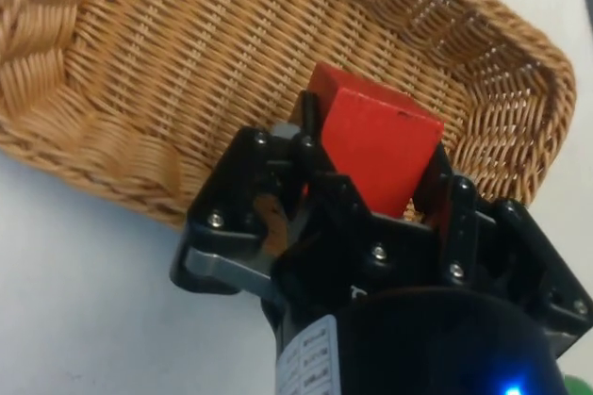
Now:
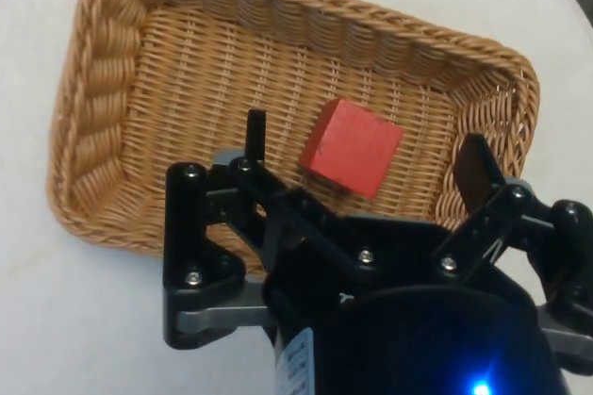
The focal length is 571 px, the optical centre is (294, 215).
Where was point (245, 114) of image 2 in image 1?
[243, 42]
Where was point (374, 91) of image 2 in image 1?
[394, 60]
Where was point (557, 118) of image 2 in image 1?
hidden
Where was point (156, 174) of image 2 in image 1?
[108, 87]
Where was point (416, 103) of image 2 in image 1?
[433, 86]
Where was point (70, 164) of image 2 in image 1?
[7, 35]
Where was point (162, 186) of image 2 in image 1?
[115, 104]
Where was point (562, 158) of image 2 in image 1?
[548, 186]
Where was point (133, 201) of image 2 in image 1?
[73, 114]
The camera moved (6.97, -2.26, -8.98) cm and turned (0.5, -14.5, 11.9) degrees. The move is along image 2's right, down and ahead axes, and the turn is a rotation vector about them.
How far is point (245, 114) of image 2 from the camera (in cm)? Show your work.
Match in image 1: (243, 42)
Lens distortion: small
Corrected for the turn = (243, 42) rotated by (-0.5, 14.5, -11.9) degrees = (353, 46)
Disparity in x = 353 - 245 = 108 px
Pixels from centre = 353 - 294 = 59 px
Depth = (focal length × move right - pixels from centre × move ahead) / disparity = (571 × 6.97 - 59 × (-8.98)) / 108 = (3979.87 - (-529.82)) / 108 = 4509.69 / 108 = 41.8 cm
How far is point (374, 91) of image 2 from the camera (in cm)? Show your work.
Match in image 1: (394, 60)
Lens distortion: small
Corrected for the turn = (394, 60) rotated by (-0.5, 14.5, -11.9) degrees = (514, 20)
Disparity in x = 514 - 374 = 140 px
Pixels from centre = 514 - 294 = 220 px
Depth = (focal length × move right - pixels from centre × move ahead) / disparity = (571 × 6.97 - 220 × (-8.98)) / 140 = (3979.87 - (-1975.6)) / 140 = 5955.47 / 140 = 42.5 cm
